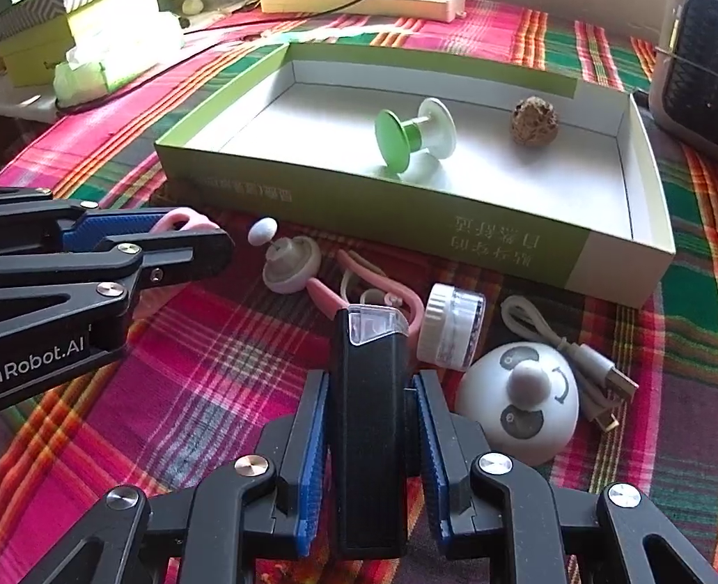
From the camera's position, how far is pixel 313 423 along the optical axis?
9.5cm

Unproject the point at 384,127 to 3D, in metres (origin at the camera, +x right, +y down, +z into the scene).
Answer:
(0.012, -0.080, 0.199)

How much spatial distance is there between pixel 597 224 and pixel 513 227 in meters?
0.071

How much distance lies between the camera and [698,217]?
0.188 metres

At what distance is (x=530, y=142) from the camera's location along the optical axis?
0.217m

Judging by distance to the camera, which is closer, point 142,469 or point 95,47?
point 142,469

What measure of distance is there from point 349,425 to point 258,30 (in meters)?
0.462

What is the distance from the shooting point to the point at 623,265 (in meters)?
0.140

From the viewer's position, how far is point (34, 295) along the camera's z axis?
0.255ft

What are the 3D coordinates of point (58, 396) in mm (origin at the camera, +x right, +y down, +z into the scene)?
(-129, 46, 148)

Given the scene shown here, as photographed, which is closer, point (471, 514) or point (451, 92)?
point (471, 514)

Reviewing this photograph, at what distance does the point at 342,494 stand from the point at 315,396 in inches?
0.99

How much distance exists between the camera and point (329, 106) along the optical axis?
10.43 inches

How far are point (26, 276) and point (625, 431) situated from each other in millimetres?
190

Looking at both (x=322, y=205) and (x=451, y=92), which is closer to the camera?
(x=322, y=205)

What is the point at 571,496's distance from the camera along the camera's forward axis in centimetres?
7.0

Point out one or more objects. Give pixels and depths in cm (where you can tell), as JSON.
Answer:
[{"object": "panda-faced dome", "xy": [520, 408], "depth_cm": 11.7}, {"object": "cable", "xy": [572, 359]}, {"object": "green box", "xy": [614, 254], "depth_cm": 13.9}, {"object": "white jar", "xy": [450, 327], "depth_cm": 13.1}, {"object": "green spool", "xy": [412, 136], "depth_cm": 19.8}]

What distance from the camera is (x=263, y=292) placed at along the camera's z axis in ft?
0.576
